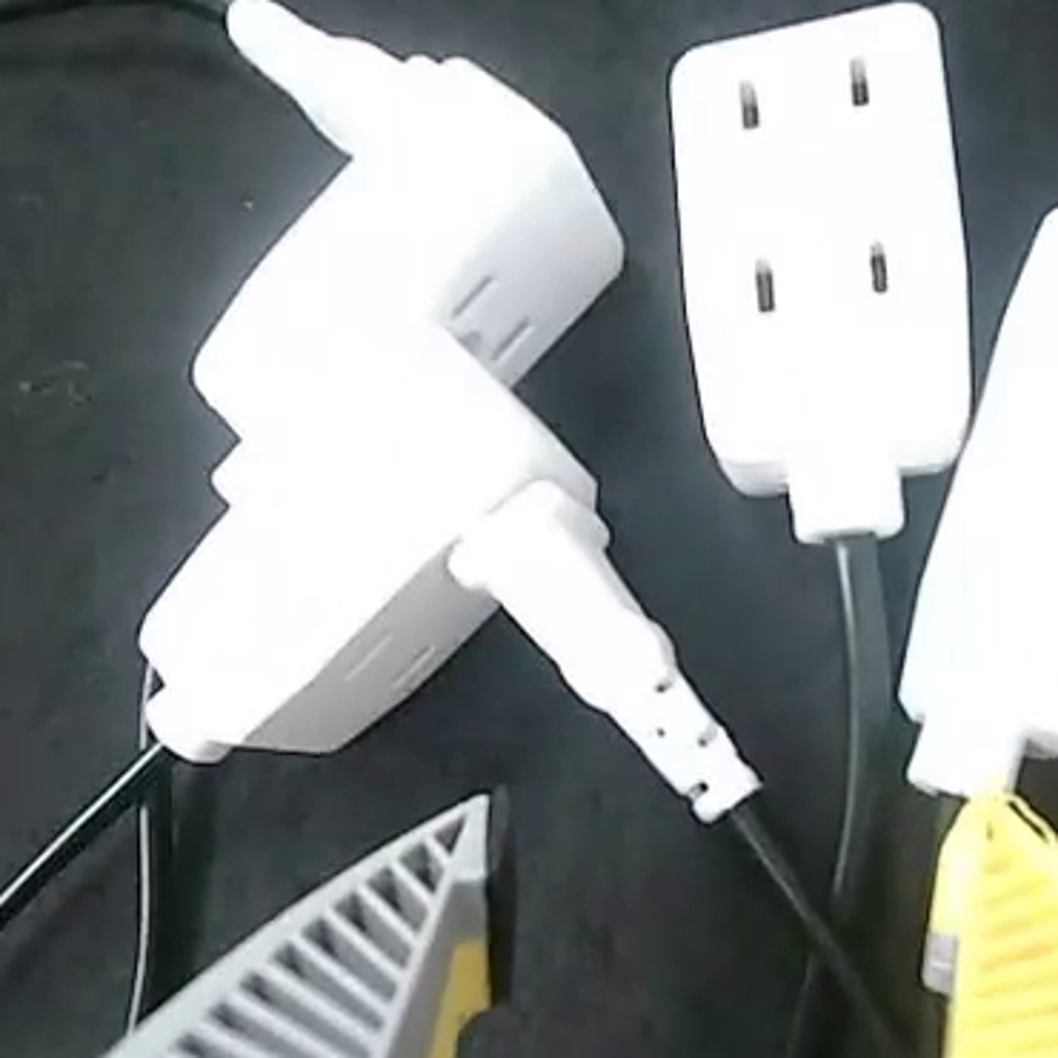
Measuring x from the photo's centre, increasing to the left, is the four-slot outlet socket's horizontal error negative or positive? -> negative
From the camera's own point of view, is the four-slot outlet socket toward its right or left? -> right
